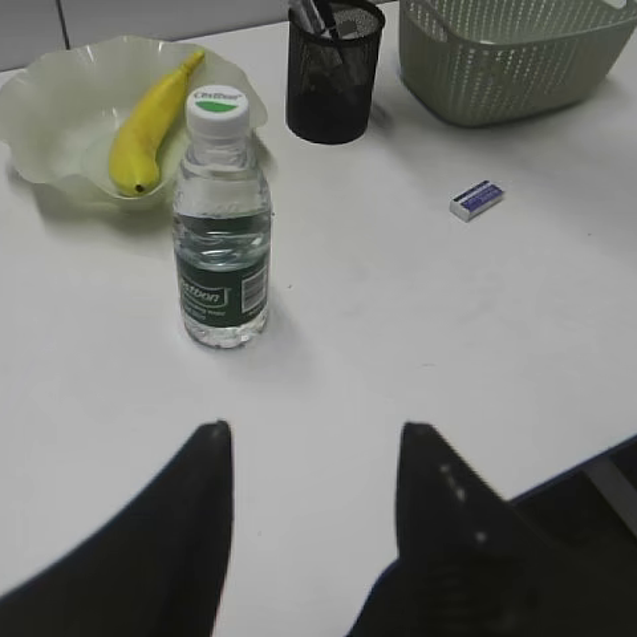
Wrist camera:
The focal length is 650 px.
How far to the side of the end effector does the bottle lie (cm)?
Answer:
Left: 4.6 centimeters
How far to the side of the end effector does the banana lie (cm)?
Answer:
Left: 12.3 centimeters
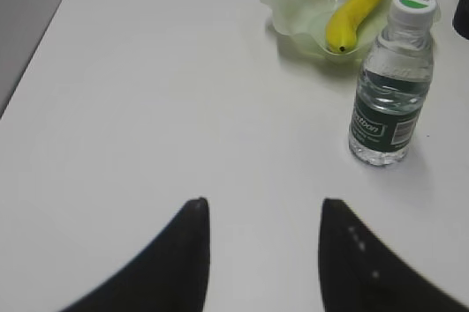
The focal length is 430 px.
How far to the side of the end effector does the banana lie (cm)?
Answer:
Right: 9.5 centimeters
How far to the side of the end effector does the bottle lie (cm)?
Answer:
Right: 10.8 centimeters
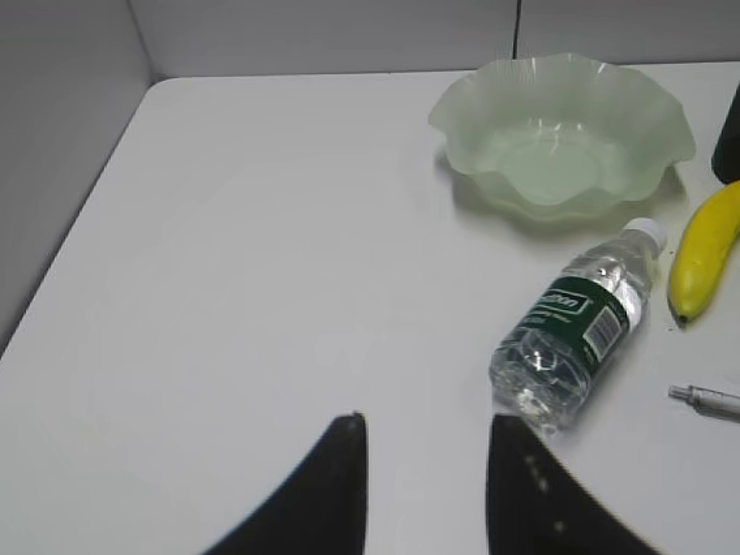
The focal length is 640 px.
How far to the side of the end effector does the white-and-grey click pen at (x=708, y=403) lie (cm)?
Answer:
Right: 17.9 centimeters
How far to the side of the end effector does the bottle lie (cm)?
Answer:
Right: 7.3 centimeters
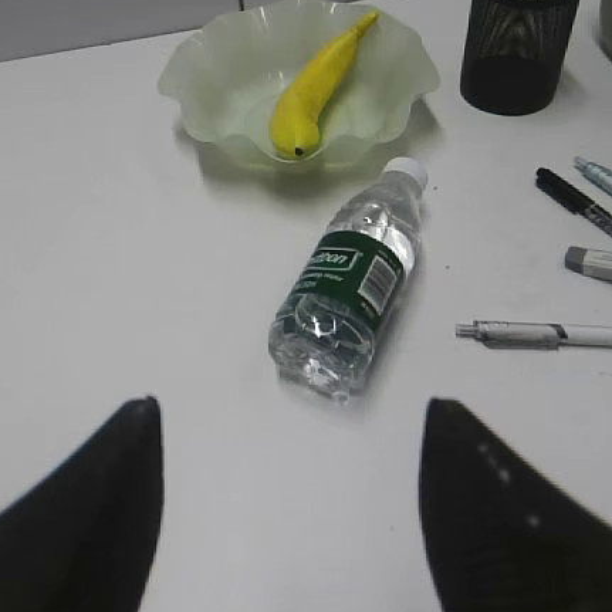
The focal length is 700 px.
How far to the side of the end effector does the black pen lie (cm)?
Answer:
Right: 20.2 centimeters
How far to the side of the end effector does the banana lie (cm)?
Answer:
Right: 1.1 centimeters
